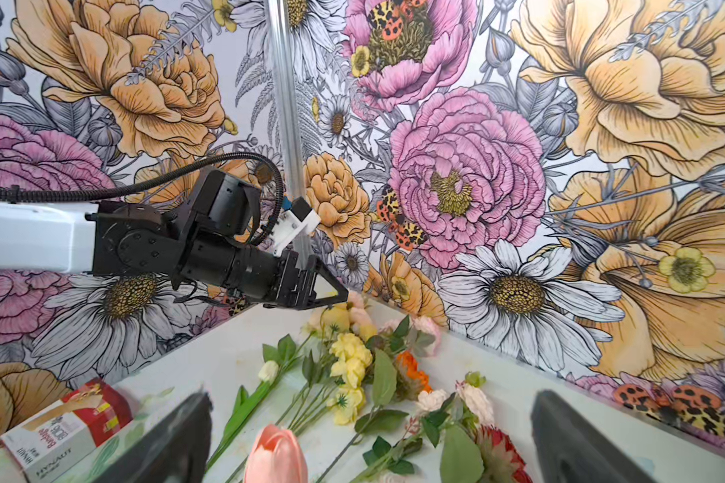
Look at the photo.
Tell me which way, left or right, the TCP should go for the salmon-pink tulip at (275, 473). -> I'm going with left.
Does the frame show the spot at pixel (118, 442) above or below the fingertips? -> In the frame, the spot at pixel (118, 442) is below the fingertips.
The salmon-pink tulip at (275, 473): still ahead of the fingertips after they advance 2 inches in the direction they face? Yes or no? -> no
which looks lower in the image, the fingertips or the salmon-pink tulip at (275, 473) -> The salmon-pink tulip at (275, 473) is lower in the image.
